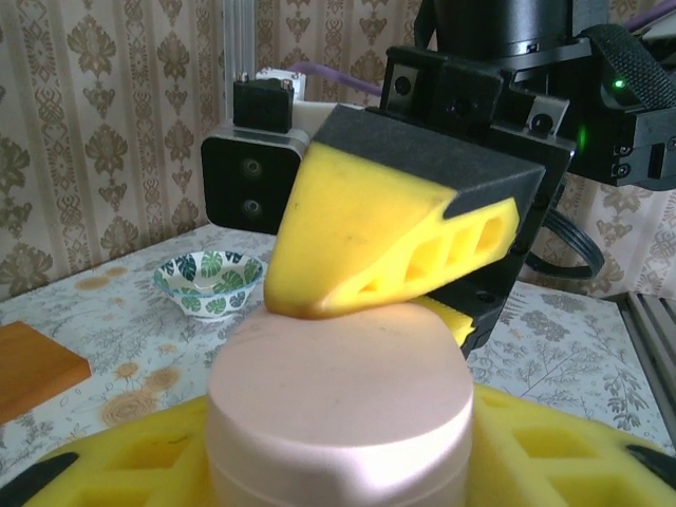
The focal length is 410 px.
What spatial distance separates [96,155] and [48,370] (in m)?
0.338

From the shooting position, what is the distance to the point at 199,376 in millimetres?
392

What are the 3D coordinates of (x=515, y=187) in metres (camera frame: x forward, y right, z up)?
(0.090, 0.038, 0.015)

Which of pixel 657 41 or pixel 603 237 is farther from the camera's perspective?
pixel 603 237

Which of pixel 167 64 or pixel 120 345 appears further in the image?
pixel 167 64

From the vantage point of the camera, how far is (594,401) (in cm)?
39.7

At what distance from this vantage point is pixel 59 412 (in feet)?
1.110

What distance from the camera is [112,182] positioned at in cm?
61.0

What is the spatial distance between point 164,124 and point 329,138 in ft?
2.224

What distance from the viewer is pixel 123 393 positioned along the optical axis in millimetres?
363

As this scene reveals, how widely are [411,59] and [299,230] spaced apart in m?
0.083

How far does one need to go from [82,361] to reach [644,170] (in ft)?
1.446

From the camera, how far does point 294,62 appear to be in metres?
0.750

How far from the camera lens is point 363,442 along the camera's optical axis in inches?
1.92

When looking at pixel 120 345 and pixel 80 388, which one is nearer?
pixel 80 388

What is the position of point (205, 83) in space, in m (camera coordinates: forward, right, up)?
(0.737, -0.245, 0.307)

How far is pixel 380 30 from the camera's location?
67.2 cm
